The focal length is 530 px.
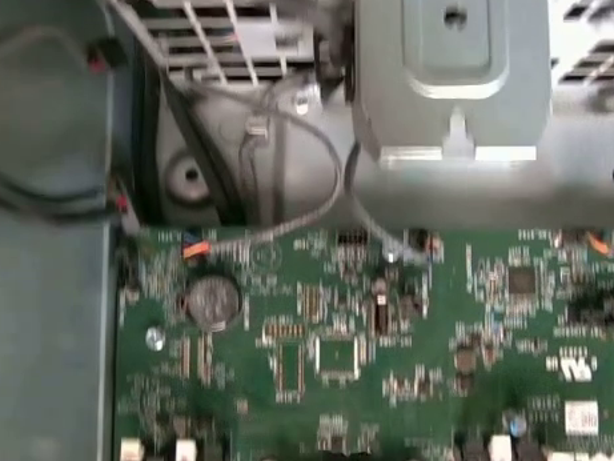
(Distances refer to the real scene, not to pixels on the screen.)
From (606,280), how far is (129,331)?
0.630ft

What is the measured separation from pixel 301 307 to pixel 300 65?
0.095 metres

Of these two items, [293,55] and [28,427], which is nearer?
[28,427]

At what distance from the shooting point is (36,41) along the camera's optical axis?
0.159 metres

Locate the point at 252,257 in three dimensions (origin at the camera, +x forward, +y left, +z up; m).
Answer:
(0.213, 0.022, -0.011)

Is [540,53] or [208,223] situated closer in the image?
[540,53]

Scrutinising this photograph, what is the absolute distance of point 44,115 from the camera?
164 millimetres

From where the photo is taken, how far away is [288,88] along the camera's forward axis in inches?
8.63

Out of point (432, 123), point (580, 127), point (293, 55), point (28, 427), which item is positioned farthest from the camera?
point (580, 127)

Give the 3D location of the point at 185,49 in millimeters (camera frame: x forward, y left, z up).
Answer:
(195, 44, 66)

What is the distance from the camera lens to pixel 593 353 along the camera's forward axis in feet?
0.664

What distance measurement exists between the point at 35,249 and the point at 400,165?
11.2cm

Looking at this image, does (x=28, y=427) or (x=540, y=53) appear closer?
(x=540, y=53)

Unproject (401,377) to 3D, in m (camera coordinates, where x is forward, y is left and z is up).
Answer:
(0.205, -0.037, -0.058)

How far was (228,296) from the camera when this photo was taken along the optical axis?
20.5cm

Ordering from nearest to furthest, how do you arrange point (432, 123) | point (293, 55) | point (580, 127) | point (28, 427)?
1. point (432, 123)
2. point (28, 427)
3. point (293, 55)
4. point (580, 127)

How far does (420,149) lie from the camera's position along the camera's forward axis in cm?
13.2

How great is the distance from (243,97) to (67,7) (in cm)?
8.1

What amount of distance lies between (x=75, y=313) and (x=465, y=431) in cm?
15.2

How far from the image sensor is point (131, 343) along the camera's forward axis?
0.691 ft

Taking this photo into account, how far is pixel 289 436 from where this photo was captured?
204 mm

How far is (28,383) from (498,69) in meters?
0.158

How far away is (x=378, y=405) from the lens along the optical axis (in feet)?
0.668
